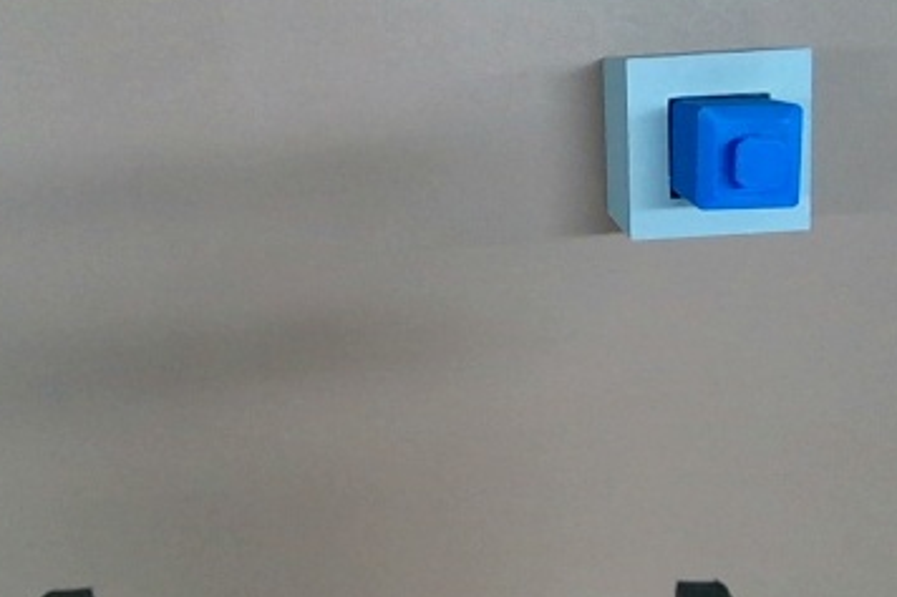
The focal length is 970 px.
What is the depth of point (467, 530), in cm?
60.2
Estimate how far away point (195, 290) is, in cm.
57.3
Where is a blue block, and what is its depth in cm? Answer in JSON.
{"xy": [734, 144], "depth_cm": 41.7}
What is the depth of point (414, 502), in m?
0.599
